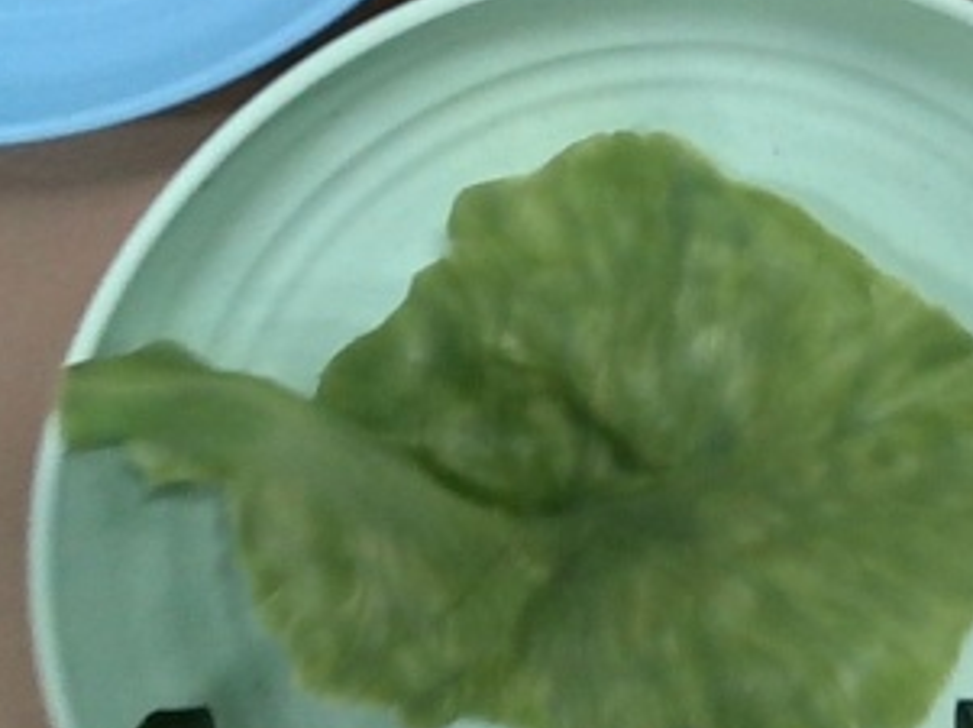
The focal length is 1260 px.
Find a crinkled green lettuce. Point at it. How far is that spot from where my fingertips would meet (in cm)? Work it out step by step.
Where the fingertips would meet: pixel (591, 719), depth: about 16.4 cm
Crinkled green lettuce: pixel (654, 486), depth: about 20.2 cm
Ahead = object depth - fingertip depth = 20.2 - 16.4 = 3.8 cm
Right of the fingertips: about 0.8 cm
Down from the fingertips: about -2.4 cm
Straight-line distance = sqrt(ahead^2 + right^2 + down^2) = sqrt(3.8^2 + 0.8^2 + (-2.4)^2) = 4.6 cm
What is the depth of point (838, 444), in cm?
20.0
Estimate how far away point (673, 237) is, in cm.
19.7
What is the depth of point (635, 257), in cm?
19.5
